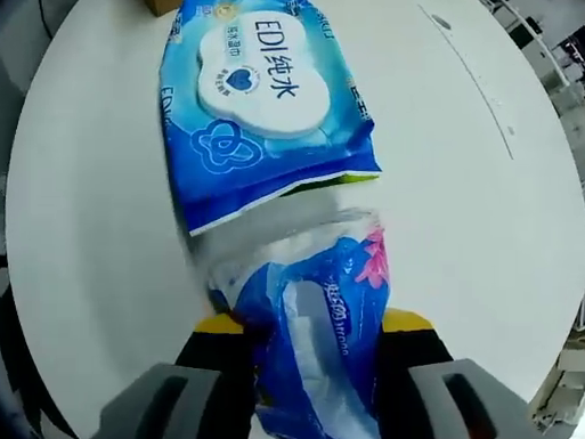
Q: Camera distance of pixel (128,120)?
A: 0.134 metres.
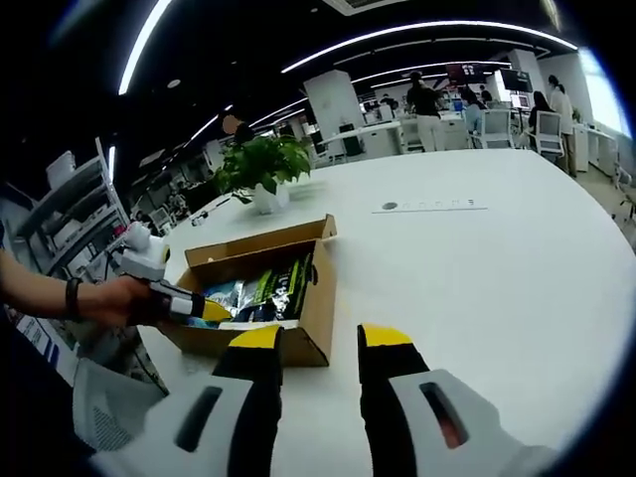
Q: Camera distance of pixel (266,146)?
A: 0.638 metres.
